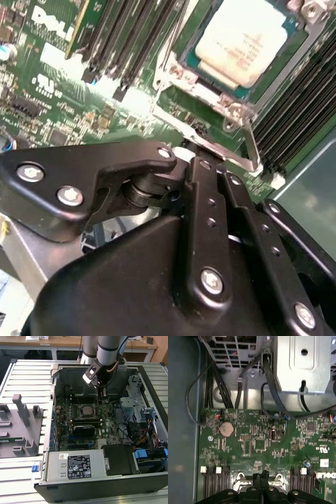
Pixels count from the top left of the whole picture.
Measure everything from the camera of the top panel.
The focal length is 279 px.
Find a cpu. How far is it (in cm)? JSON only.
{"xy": [248, 35], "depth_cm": 15.9}
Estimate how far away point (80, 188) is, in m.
0.077
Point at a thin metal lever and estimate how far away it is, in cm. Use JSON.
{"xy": [252, 143], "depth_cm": 19.2}
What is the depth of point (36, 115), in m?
0.194
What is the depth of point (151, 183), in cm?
11.8
